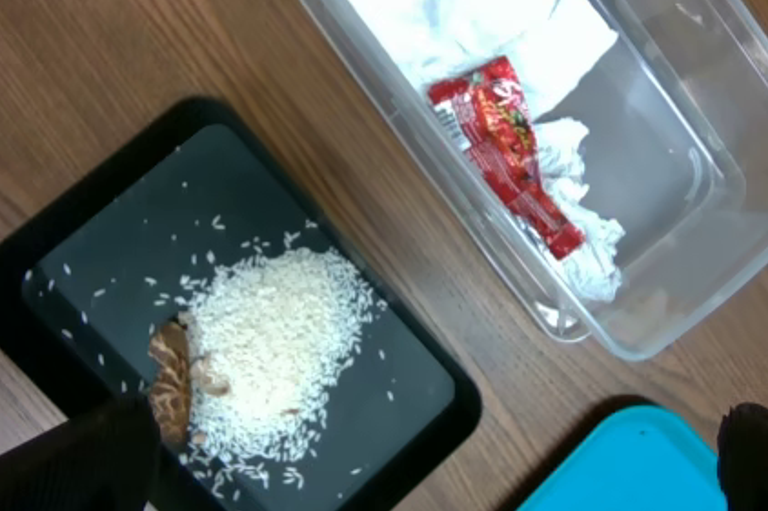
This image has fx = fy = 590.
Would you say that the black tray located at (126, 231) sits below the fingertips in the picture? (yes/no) no
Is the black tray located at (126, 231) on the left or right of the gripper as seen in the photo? left
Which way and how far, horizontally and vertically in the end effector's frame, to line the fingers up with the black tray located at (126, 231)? left 20.3 centimetres / down 10.0 centimetres
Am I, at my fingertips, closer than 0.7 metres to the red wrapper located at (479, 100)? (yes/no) yes
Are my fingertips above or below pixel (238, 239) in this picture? below
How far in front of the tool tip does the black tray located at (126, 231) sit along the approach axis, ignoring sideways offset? 26.3 centimetres
